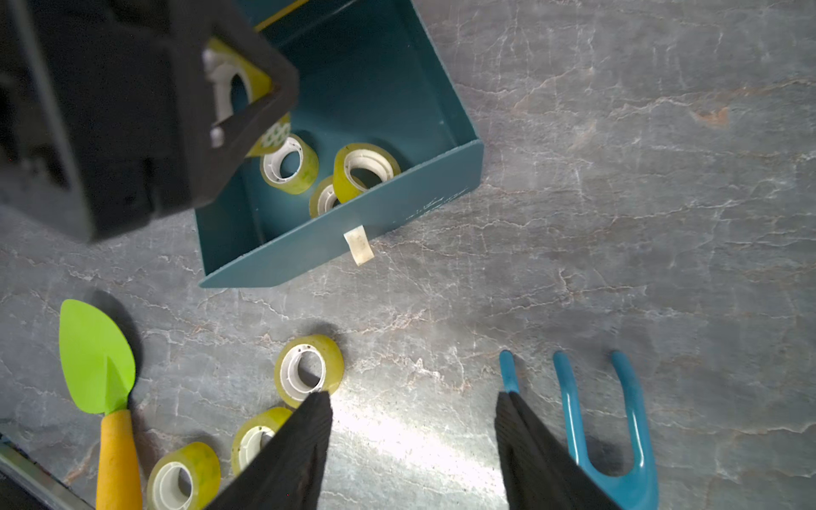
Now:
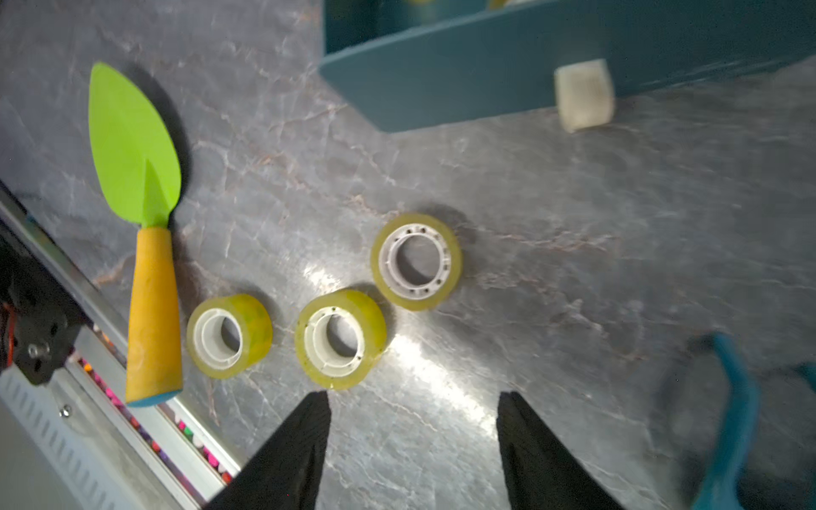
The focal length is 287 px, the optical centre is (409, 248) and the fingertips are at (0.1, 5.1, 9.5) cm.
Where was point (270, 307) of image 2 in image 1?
[216, 445]
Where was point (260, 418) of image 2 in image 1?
out of view
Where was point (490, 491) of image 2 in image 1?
out of view
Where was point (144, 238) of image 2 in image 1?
[107, 423]
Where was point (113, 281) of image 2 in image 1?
[82, 474]
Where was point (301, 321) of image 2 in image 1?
[234, 447]
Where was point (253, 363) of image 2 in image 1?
[204, 502]
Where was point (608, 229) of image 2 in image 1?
[422, 305]
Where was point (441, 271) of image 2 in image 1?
[323, 371]
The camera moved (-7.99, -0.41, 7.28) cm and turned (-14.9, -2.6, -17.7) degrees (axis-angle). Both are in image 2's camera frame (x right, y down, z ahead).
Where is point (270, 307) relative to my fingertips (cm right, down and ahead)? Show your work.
In image 1: (216, 445)
Lens distortion: small
Corrected for the turn = (216, 445) rotated by (14.9, 2.6, 17.7) degrees = (219, 293)
Disparity in x = 219 - 270 = -51 px
Pixels from centre = 219 - 409 = -190 px
Depth = (focal length * move right - pixels from centre * move ahead) / disparity = (287 * (-7.99) - (-190) * 7.28) / (-51) = (-2293.13 - (-1383.2)) / (-51) = -909.93 / (-51) = 17.8 cm
Right of the camera: about -8.6 cm
Down from the camera: about 3.4 cm
Offset = (right, down, depth) - fingertips = (-8.6, 3.4, 17.8) - (0.1, 5.1, 9.5) = (-8.7, -1.7, 8.3) cm
If I closed now, would that point be between the fingertips? no
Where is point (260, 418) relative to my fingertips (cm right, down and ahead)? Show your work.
In image 1: out of view, so can't triangulate
Depth: about 18.5 cm
Right of the camera: about -9.6 cm
Down from the camera: about 10.3 cm
Offset = (right, down, depth) - fingertips = (-9.6, 10.3, 18.5) - (0.1, 5.1, 9.5) = (-9.7, 5.2, 9.0) cm
If I closed now, would that point be between the fingertips? no
